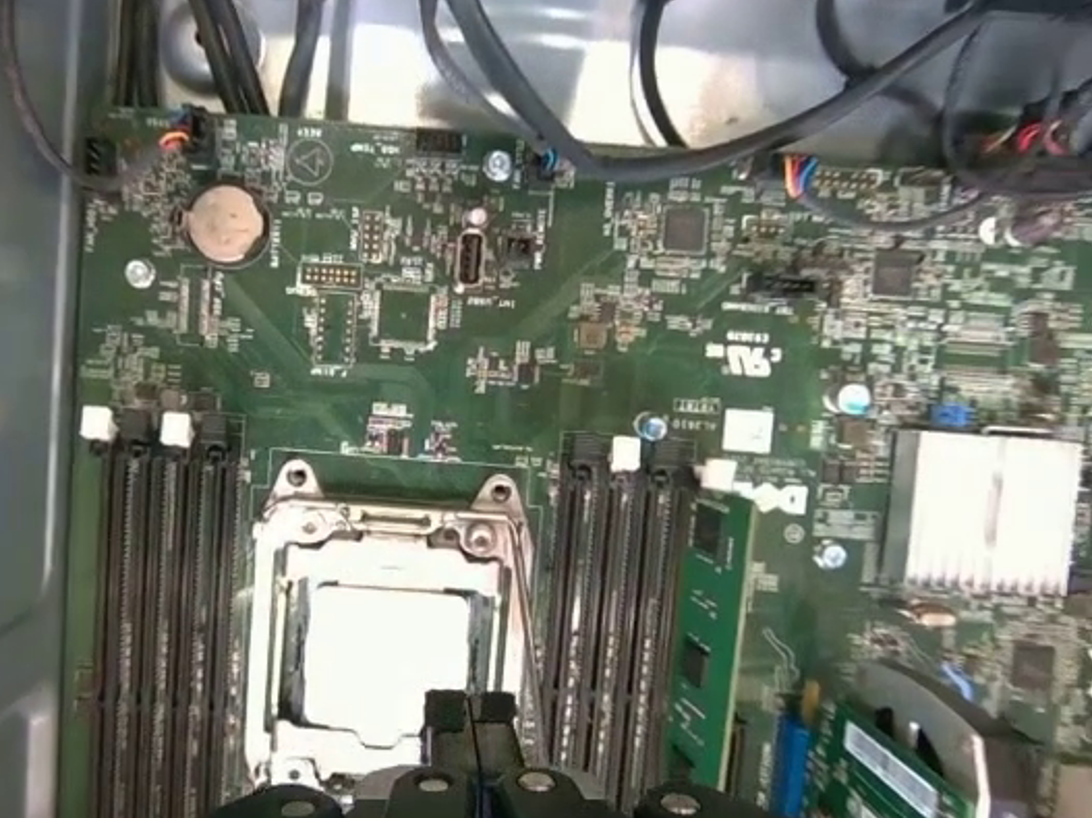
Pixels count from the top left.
the finned heatsink real width: 48 mm.
camera-to-cpu cover distance: 221 mm.
